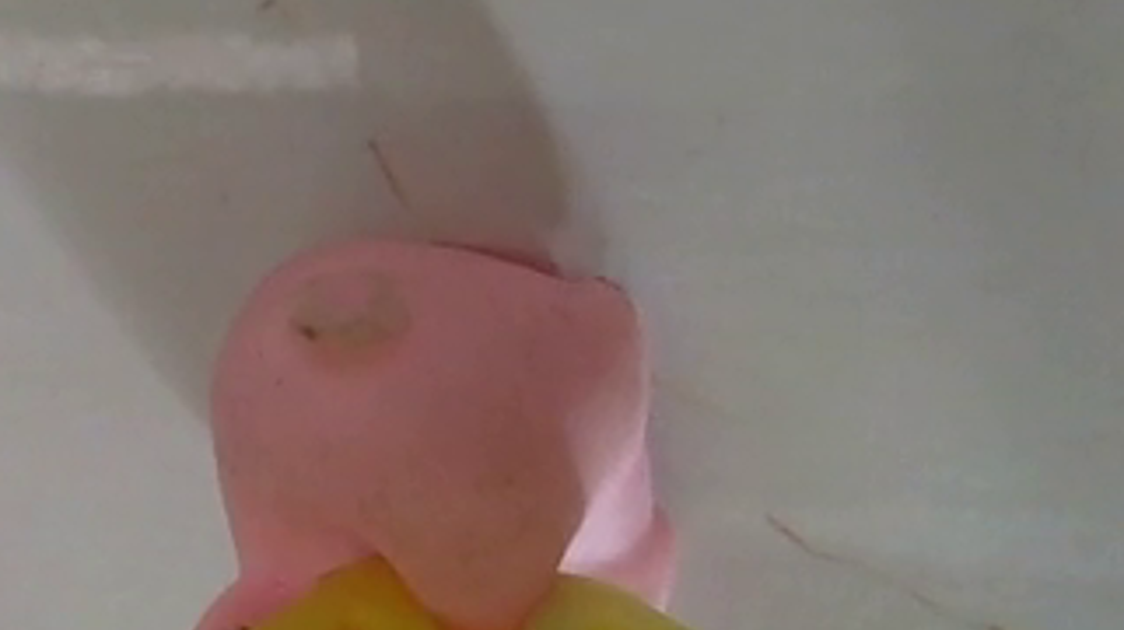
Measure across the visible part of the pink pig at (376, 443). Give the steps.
Physical span ≈ 3.1 cm
Opposite edges: (214, 450), (645, 434)
Span in pixels = √((645 − 214)² + (450 − 434)²) = 431 px
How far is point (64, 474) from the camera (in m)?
0.116
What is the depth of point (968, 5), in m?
0.085
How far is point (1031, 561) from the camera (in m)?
0.104
